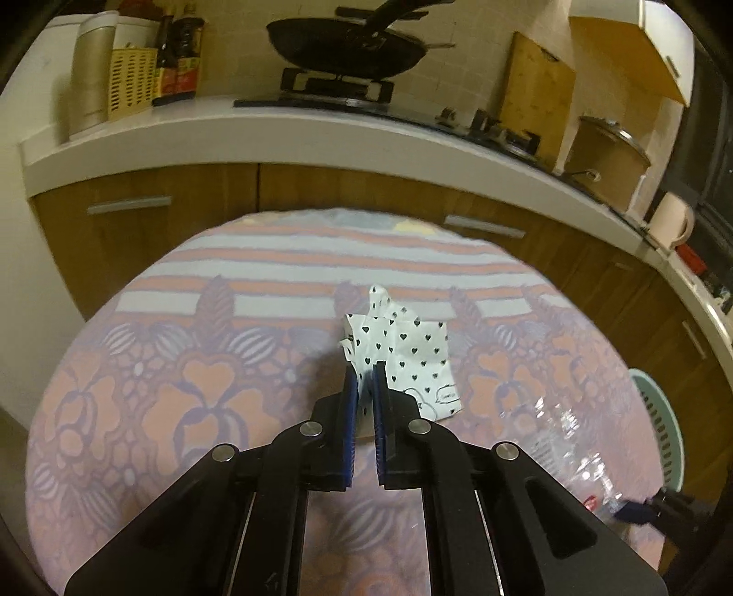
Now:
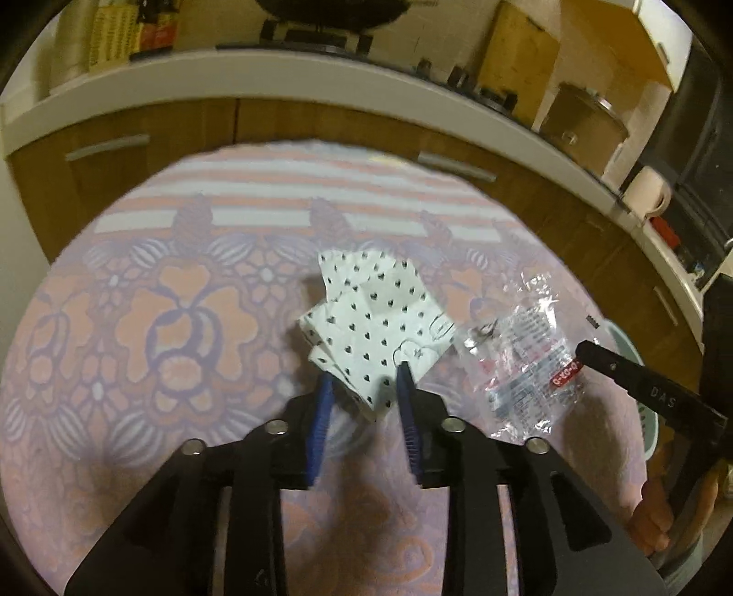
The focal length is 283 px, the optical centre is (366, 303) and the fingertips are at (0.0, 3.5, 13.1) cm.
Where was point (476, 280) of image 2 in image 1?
[503, 364]
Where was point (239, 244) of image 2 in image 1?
[263, 339]
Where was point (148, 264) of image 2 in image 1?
[171, 356]
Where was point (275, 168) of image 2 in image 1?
[298, 246]
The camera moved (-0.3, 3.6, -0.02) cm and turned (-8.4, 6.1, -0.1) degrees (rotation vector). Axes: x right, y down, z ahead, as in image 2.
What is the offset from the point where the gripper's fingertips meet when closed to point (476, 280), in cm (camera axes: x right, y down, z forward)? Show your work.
In image 1: (503, 364)
Lens distortion: too large to triangulate
Depth ≈ 21.8 cm
Right of the camera ≈ 9.0 cm
Down from the camera ≈ -1.9 cm
Offset = (right, down, depth) − fingertips = (9.0, -1.9, 21.8) − (0.0, 3.5, 13.1) = (9.0, -5.4, 8.7) cm
Between the fingers? no
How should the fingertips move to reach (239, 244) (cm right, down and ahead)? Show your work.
In image 1: (263, 339)
Lens distortion: too large to triangulate
Depth ≈ 16.3 cm
Right of the camera ≈ -8.0 cm
Down from the camera ≈ -3.8 cm
Offset = (right, down, depth) − fingertips = (-8.0, -3.8, 16.3) − (0.0, 3.5, 13.1) = (-8.0, -7.3, 3.2) cm
Between the fingers? no
